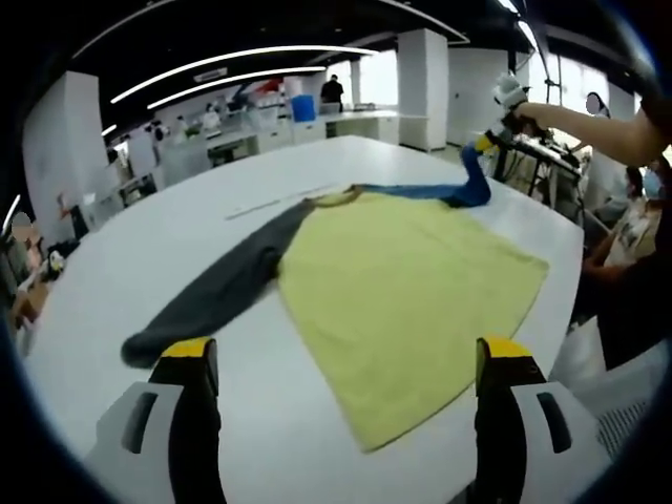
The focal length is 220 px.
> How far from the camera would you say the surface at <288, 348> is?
Approximately 20.7 cm
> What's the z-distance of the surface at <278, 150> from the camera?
Approximately 95.6 cm
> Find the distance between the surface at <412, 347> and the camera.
Approximately 20.0 cm
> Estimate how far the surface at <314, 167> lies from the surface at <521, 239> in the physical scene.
Approximately 60.5 cm
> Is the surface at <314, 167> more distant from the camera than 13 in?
Yes
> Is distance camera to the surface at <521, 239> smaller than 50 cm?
Yes
